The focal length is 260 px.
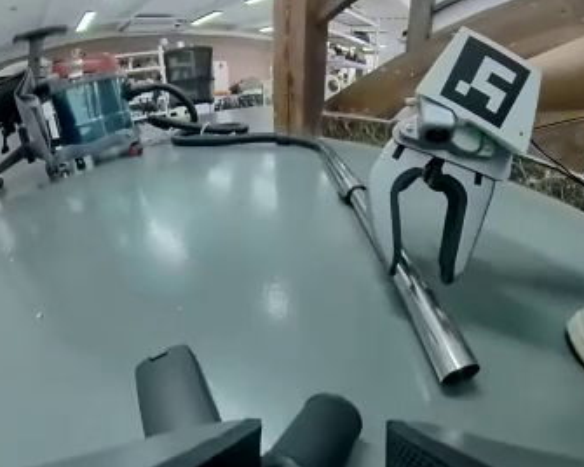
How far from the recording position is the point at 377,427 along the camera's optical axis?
0.139 meters

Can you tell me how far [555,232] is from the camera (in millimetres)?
426

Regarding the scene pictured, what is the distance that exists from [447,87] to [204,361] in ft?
0.939

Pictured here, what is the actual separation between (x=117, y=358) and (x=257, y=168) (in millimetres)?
591

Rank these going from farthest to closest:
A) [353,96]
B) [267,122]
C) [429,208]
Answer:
[267,122], [353,96], [429,208]

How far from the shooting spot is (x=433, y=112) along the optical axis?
182 millimetres

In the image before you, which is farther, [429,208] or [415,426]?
[429,208]

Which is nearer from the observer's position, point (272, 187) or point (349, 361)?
point (349, 361)

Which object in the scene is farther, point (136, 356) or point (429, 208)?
point (429, 208)

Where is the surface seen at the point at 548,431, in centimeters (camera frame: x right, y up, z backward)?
(20.1, -14.3, -10.9)

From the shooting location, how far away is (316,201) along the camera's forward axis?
1.625 feet

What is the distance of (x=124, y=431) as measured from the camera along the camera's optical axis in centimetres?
13.9

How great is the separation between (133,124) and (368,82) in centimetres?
98.9

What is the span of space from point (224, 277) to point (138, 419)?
17.1 cm

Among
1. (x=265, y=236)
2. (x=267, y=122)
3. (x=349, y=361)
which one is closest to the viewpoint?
(x=349, y=361)

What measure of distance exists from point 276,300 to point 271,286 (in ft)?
0.075

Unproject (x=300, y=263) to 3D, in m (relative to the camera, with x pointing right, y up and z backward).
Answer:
(0.010, -0.036, -0.315)

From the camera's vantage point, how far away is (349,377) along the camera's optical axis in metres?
0.177

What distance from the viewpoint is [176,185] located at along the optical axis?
61.4 centimetres

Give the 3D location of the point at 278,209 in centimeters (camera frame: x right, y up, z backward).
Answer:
(-2.4, 4.1, -46.1)

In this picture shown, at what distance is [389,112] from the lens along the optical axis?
96.7 centimetres

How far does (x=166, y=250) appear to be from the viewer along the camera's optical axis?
355 mm

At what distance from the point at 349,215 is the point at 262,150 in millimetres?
581
